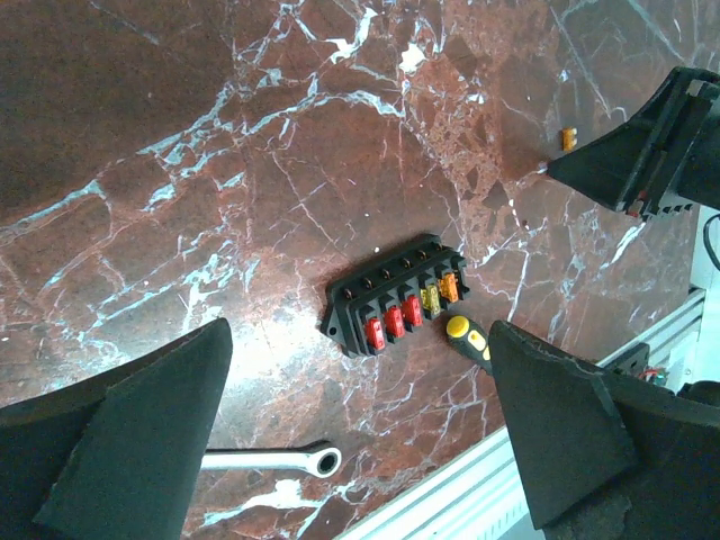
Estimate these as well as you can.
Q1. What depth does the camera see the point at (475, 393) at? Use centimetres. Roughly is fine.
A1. 38 centimetres

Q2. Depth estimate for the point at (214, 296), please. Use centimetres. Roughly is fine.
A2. 23 centimetres

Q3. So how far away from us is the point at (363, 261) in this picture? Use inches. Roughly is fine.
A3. 11 inches

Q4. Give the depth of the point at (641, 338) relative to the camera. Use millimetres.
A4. 569 millimetres

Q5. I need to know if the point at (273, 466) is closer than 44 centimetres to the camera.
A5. yes

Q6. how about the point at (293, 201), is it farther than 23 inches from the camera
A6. no

